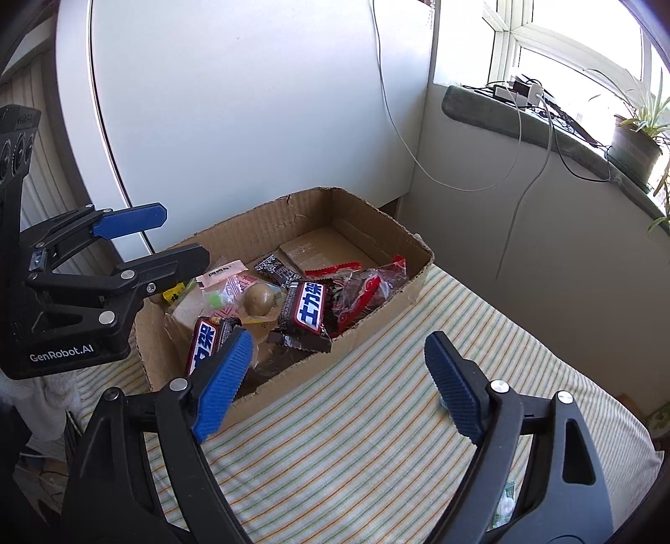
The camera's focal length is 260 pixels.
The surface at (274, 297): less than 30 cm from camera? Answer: Yes
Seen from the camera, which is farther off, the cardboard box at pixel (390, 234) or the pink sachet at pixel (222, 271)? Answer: The cardboard box
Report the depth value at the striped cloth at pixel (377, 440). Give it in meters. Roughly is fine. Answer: 0.17 m
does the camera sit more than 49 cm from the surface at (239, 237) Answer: No
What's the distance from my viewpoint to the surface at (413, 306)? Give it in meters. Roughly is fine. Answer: 0.26 m
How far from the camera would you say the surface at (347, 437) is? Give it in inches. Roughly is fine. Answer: 7 in
